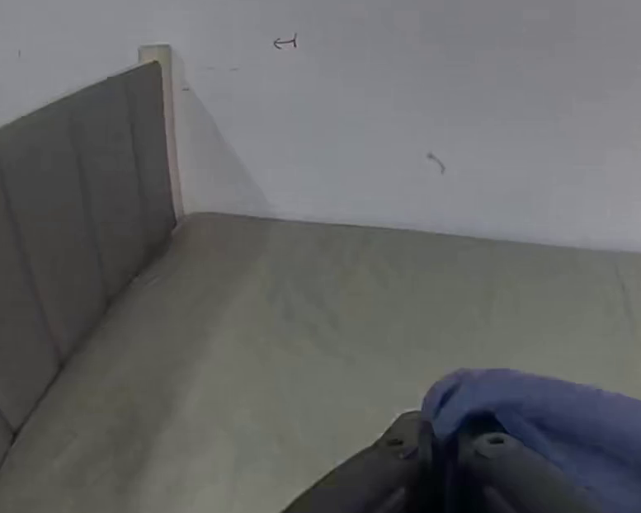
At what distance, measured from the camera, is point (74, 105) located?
0.65 metres

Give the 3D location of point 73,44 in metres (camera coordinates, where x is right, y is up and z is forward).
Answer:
(-0.602, 0.463, 0.943)

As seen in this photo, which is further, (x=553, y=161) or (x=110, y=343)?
(x=553, y=161)

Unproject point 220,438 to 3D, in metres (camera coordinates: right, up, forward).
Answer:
(-0.136, -0.230, 0.576)

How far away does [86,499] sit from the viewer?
0.49 metres

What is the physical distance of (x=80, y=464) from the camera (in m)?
0.53

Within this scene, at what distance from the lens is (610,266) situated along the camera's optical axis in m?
0.89

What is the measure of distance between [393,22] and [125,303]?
706 mm

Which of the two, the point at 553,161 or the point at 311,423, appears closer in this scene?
the point at 311,423

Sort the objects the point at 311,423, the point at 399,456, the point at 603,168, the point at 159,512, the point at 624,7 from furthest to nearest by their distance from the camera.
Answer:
1. the point at 603,168
2. the point at 624,7
3. the point at 311,423
4. the point at 159,512
5. the point at 399,456

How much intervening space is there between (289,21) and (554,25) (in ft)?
1.69

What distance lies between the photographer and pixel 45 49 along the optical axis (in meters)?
0.96

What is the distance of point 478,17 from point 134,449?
0.90 meters

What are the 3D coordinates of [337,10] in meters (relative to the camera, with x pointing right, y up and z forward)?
(0.013, 0.463, 0.815)

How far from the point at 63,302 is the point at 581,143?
0.99m

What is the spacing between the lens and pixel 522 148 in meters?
0.88

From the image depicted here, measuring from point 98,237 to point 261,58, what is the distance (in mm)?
460

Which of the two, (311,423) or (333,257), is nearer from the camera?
(311,423)

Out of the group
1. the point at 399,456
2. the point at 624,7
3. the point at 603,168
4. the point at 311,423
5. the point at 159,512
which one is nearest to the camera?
the point at 399,456

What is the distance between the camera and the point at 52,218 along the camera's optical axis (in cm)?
63.1

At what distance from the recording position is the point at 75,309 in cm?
70.0

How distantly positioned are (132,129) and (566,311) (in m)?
0.86

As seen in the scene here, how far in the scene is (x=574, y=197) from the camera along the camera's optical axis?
906mm
